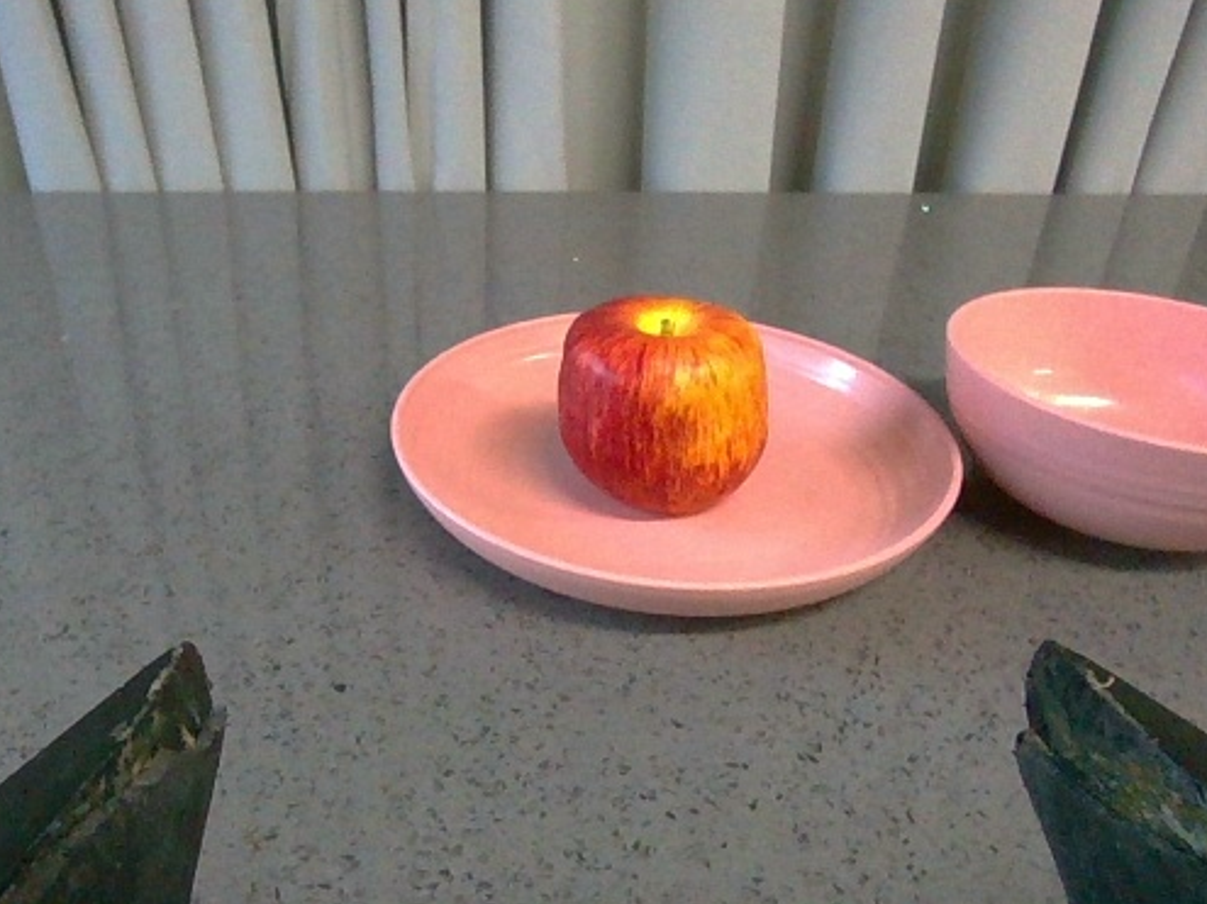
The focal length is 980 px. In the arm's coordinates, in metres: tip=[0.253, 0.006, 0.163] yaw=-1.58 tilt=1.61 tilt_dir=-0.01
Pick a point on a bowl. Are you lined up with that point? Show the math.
Bowl: pixel (1178, 464)
Spot straight below the gripper: below the picture
Error right in the picture: about 0.184 m
Error up in the picture: about 0.164 m
Picture right, in the arm's axes = (cos(yaw), sin(yaw)) = (cos(-1.58), sin(-1.58)) = (-0.009, -1.000)
Picture up, in the arm's axes = (-sin(yaw), cos(yaw)) = (1.000, -0.009)
Move = error right * picture right + error up * picture up = 0.184 * (-0.009, -1.000) + 0.164 * (1.000, -0.009) = (0.162, -0.185) m
Target = tip + move = (0.253, 0.006) + (0.162, -0.185) = (0.415, -0.179) m
Length of the move = sqrt(0.162^2 + (-0.185)^2) = 0.246 m
Lined up (within 0.02 m)? 0.246 >= 0.02, so no
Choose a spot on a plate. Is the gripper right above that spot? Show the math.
Plate: pixel (859, 476)
Spot straight below the gripper: below the picture
Error right in the picture: about 0.119 m
Error up in the picture: about 0.230 m
Picture right, in the arm's axes = (cos(yaw), sin(yaw)) = (cos(-1.58), sin(-1.58)) = (-0.009, -1.000)
Picture up, in the arm's axes = (-sin(yaw), cos(yaw)) = (1.000, -0.009)
Move = error right * picture right + error up * picture up = 0.119 * (-0.009, -1.000) + 0.230 * (1.000, -0.009) = (0.229, -0.121) m
Target = tip + move = (0.253, 0.006) + (0.229, -0.121) = (0.482, -0.115) m
Length of the move = sqrt(0.229^2 + (-0.121)^2) = 0.259 m
Lined up (within 0.02 m)? 0.259 >= 0.02, so no
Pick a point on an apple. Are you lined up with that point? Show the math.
Apple: pixel (664, 388)
Spot straight below the gripper: below the picture
Error right in the picture: about 0.038 m
Error up in the picture: about 0.193 m
Picture right, in the arm's axes = (cos(yaw), sin(yaw)) = (cos(-1.58), sin(-1.58)) = (-0.009, -1.000)
Picture up, in the arm's axes = (-sin(yaw), cos(yaw)) = (1.000, -0.009)
Move = error right * picture right + error up * picture up = 0.038 * (-0.009, -1.000) + 0.193 * (1.000, -0.009) = (0.193, -0.040) m
Target = tip + move = (0.253, 0.006) + (0.193, -0.040) = (0.446, -0.034) m
Length of the move = sqrt(0.193^2 + (-0.040)^2) = 0.197 m
Lined up (within 0.02 m)? 0.197 >= 0.02, so no
